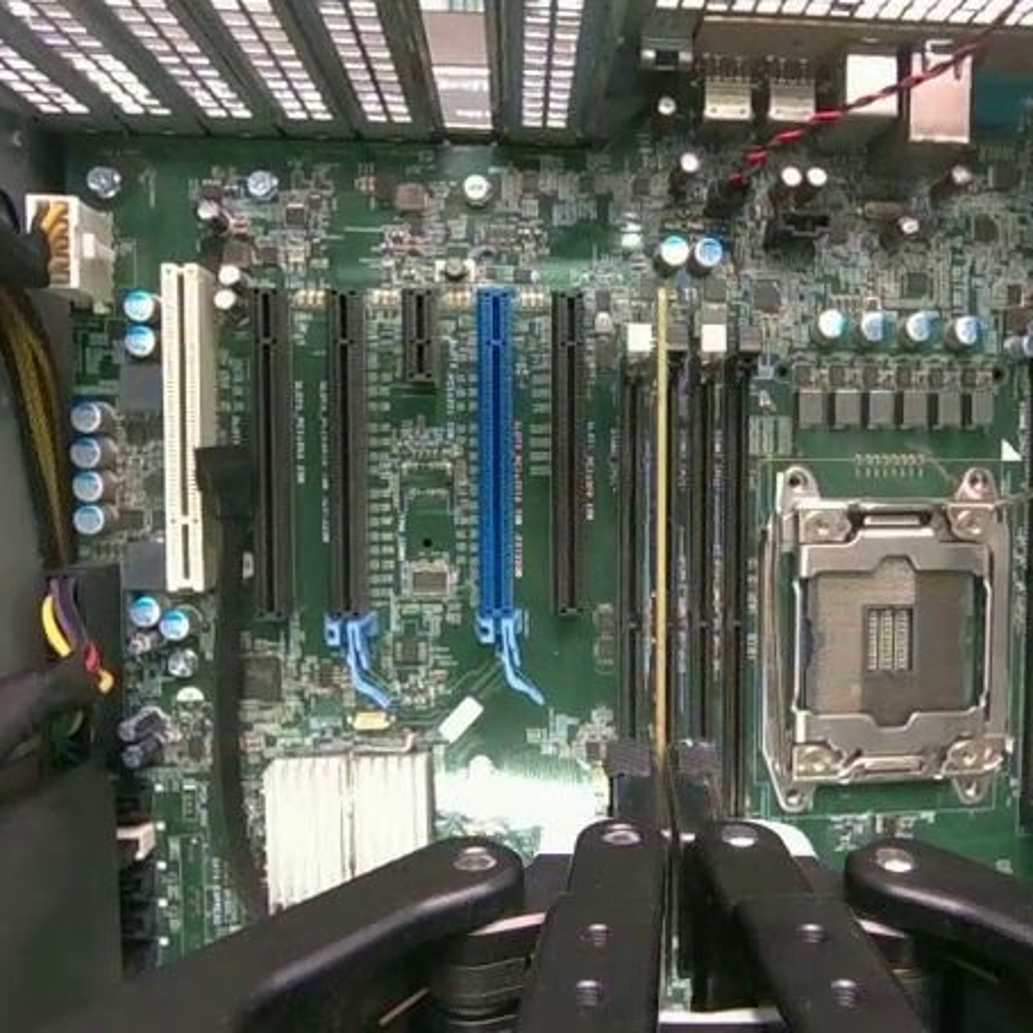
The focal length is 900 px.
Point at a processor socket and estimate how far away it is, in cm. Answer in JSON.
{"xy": [886, 625], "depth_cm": 26.5}
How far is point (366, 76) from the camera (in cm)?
20.7
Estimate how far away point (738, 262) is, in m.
0.259
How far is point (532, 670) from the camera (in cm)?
25.8
